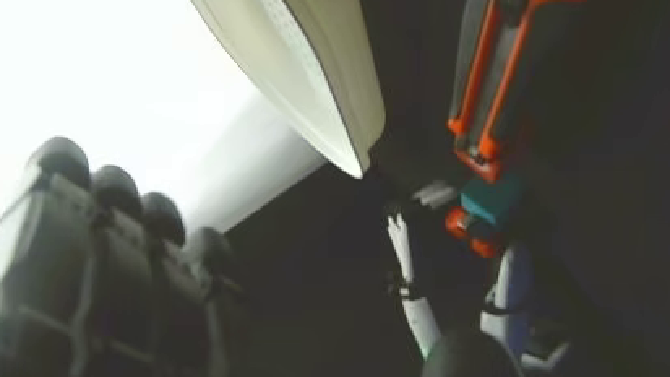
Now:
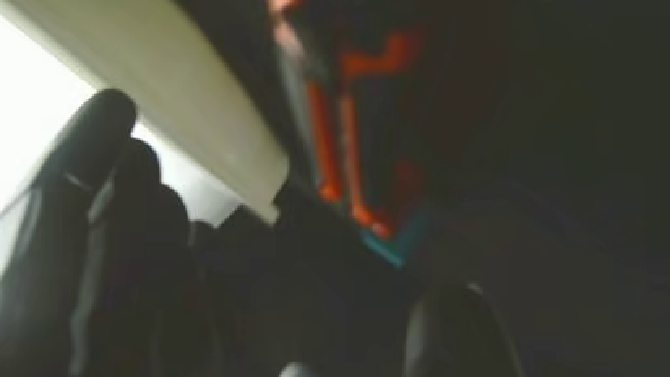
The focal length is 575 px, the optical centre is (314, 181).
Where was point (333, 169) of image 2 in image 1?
[472, 101]
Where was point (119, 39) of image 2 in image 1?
out of view
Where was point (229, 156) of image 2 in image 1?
[352, 98]
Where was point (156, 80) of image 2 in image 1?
[318, 12]
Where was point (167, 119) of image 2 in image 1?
[322, 48]
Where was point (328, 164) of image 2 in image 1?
[470, 95]
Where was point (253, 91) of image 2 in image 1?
[377, 48]
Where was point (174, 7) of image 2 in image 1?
out of view
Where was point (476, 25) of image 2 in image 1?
out of view
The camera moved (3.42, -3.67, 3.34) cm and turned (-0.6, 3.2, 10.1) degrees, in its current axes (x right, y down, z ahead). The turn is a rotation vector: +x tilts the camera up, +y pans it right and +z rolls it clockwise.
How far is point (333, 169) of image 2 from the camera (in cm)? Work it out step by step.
Same point in image 1: (472, 101)
Lens distortion: small
With the camera's turn undone = (472, 101) rotated by (0.6, -3.2, -10.1) degrees = (422, 73)
Shift in y = 73 − 169 = -96 px
Pixels from centre = 73 − 181 = -108 px
Depth = (focal length × move down − pixels from centre × move ahead) ÷ shift = (575 × (-3.67) − (-108) × 3.34) ÷ (-96) = (-2110.25 − (-360.72)) ÷ (-96) = -1749.53 ÷ (-96) = 18.2 cm
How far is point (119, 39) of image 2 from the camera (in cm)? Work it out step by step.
Same point in image 1: out of view, so can't triangulate
Depth by eye ≈ 20.4 cm
